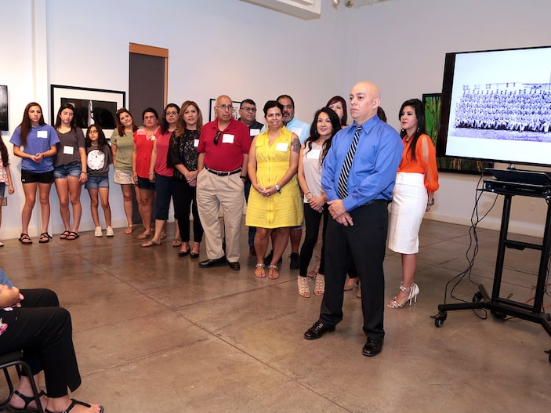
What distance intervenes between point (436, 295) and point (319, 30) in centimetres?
662

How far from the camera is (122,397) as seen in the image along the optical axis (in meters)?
2.54

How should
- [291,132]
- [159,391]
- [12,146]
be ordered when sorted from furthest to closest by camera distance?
[12,146], [291,132], [159,391]

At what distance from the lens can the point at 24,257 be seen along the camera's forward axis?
5157 millimetres

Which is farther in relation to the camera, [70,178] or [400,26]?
[400,26]

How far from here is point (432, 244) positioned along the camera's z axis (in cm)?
669

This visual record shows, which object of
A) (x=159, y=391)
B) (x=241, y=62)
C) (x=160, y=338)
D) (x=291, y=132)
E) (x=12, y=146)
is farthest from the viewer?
(x=241, y=62)

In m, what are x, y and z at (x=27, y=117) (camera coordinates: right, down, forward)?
(-3.00, -1.08, 5.65)

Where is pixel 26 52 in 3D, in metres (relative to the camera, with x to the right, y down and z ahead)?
(-3.13, -1.93, 5.87)

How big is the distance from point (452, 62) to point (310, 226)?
6.20ft

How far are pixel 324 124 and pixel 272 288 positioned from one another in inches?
63.3

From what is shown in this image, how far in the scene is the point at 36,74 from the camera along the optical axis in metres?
5.88

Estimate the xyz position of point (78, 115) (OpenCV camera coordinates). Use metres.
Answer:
(-2.67, -1.24, 6.33)

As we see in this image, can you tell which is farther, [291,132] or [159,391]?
[291,132]

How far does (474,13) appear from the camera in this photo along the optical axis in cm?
811

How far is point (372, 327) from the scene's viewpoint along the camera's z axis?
3.17 m

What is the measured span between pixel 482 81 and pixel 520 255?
3.27m

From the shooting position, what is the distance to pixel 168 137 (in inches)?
220

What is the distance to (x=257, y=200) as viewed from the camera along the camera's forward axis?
4608 millimetres

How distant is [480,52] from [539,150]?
3.09 feet

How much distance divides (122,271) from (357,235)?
276 centimetres

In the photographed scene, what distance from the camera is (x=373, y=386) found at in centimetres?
272

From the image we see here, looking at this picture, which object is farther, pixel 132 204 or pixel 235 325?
pixel 132 204
